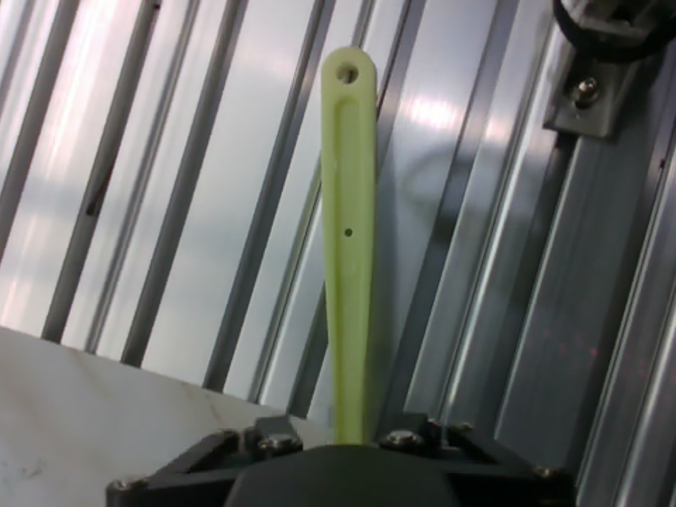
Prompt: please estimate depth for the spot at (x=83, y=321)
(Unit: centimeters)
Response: Roughly 30 centimeters

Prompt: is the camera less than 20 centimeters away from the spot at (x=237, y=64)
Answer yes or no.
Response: No

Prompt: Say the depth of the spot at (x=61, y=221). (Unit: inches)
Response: Roughly 12 inches

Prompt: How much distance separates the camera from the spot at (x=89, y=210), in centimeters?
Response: Roughly 30 centimeters

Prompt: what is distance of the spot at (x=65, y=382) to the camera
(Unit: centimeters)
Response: Roughly 30 centimeters

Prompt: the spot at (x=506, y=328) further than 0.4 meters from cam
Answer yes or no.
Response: No

